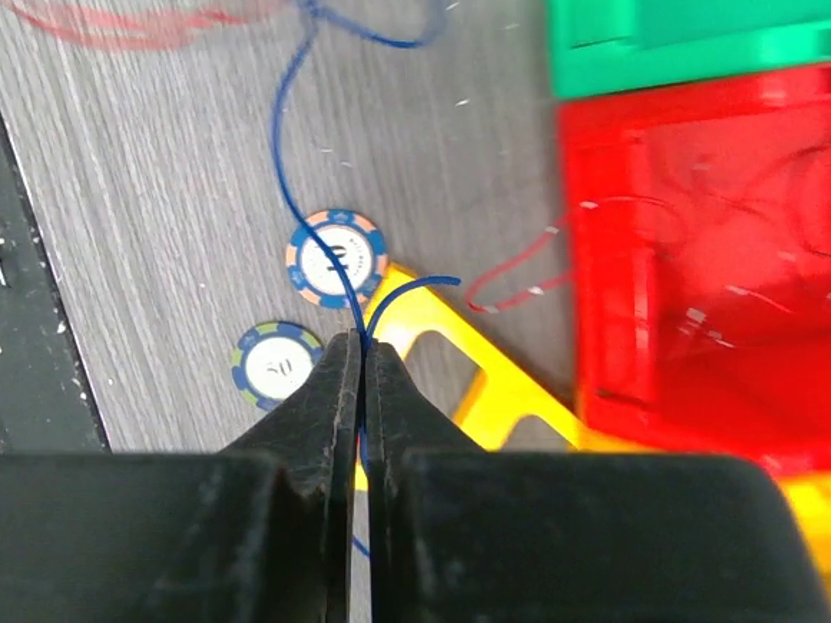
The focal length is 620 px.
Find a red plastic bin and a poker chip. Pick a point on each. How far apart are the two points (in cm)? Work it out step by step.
Red plastic bin: pixel (774, 189), depth ≈ 24.3 cm
Poker chip: pixel (275, 354), depth ≈ 25.6 cm
Gap across the image ≈ 21.0 cm
Depth gap = 25.6 - 24.3 = 1.3 cm
Distance = √(gap across the image² + depth gap²) = √(21.0² + 1.3²) = 21.0 cm
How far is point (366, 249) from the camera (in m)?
0.246
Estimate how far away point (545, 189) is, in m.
0.244
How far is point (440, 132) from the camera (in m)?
0.238
